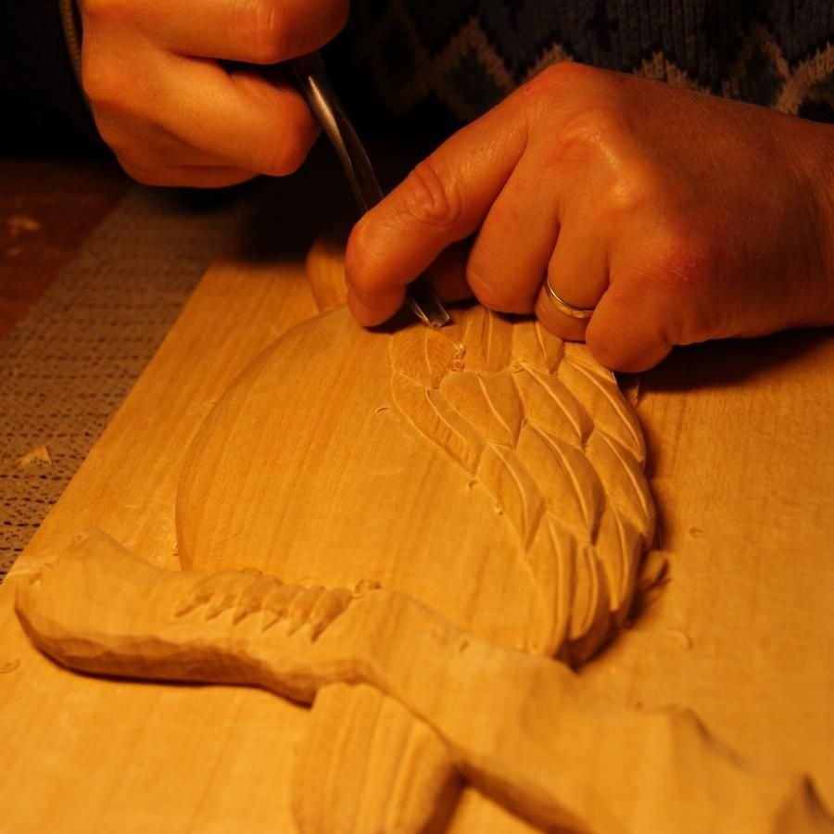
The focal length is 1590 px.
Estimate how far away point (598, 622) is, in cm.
50.5
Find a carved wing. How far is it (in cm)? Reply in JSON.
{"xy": [539, 457], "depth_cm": 54.3}
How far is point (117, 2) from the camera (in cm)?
60.4
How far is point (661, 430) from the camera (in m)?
0.583
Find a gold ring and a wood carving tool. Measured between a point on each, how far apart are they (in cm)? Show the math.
Gold ring: at (566, 306), depth ≈ 58.6 cm
Wood carving tool: at (357, 167), depth ≈ 60.8 cm
Offset in the image plane ≈ 9.5 cm
Depth offset = 60.8 - 58.6 = 2.2 cm
Total distance = √(offset in the image plane² + depth offset²) = √(9.5² + 2.2²) = 9.8 cm
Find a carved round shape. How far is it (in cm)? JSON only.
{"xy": [429, 477], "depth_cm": 54.7}
